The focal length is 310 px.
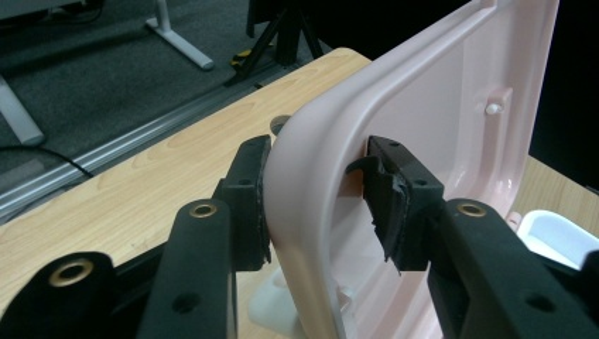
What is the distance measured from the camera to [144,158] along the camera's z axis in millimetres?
363

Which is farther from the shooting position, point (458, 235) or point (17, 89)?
point (17, 89)

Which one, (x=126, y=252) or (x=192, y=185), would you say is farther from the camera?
(x=192, y=185)

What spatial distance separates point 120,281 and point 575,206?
55.2cm

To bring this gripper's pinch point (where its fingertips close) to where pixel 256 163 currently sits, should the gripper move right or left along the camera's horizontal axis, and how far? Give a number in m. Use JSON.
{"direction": "left", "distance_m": 0.018}

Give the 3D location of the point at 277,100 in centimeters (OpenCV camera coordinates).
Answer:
(-3.3, -10.4, 46.3)

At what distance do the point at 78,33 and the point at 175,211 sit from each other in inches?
68.19

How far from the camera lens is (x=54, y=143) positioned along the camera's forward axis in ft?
3.703

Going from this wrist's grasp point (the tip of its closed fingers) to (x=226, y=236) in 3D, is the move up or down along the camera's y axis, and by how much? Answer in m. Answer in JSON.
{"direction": "down", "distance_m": 0.019}

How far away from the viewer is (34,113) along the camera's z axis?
1.196 m

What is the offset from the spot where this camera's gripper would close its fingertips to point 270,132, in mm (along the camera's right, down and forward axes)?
(-45, -47, 313)

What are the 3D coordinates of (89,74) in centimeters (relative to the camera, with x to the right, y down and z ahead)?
(-94.9, -43.2, 137.5)

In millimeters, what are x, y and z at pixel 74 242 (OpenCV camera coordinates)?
(-216, 70, 292)

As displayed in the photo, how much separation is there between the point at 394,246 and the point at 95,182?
354 millimetres

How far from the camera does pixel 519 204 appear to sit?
1.336ft

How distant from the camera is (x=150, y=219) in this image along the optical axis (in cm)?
31.8

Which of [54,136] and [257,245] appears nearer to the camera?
[257,245]

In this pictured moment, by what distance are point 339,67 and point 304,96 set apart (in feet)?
0.374

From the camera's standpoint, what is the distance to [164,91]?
1387 millimetres

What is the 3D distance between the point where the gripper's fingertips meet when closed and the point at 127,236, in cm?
27.2

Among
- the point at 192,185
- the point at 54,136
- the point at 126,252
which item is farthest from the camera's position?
the point at 54,136

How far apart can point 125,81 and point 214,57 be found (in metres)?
0.448

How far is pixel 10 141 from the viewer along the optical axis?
1099 millimetres

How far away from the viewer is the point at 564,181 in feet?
1.471

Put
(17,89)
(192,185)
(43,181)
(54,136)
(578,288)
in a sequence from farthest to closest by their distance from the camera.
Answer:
(17,89) > (54,136) > (43,181) > (192,185) > (578,288)

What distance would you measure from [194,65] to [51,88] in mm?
603

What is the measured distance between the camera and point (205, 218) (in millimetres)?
72
